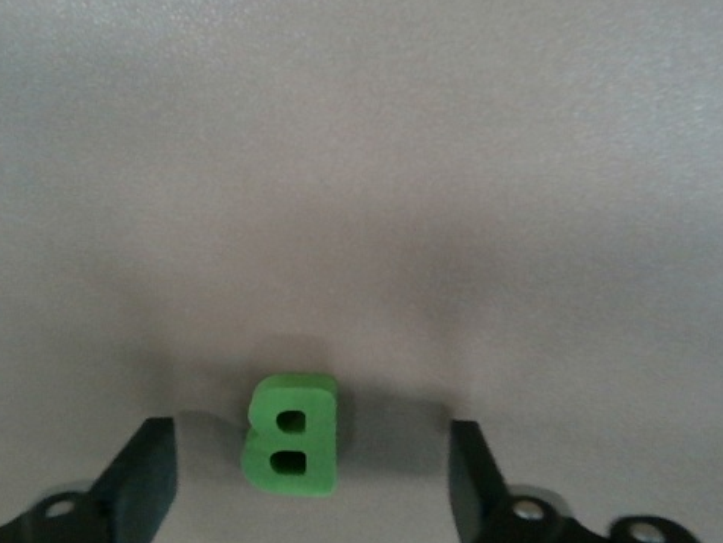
Query: Before grasping the small green foam letter, what lateral and vertical alignment move is needed? Answer in mm. Number only. Use signs: + is right and up.
Result: (-4, +12)
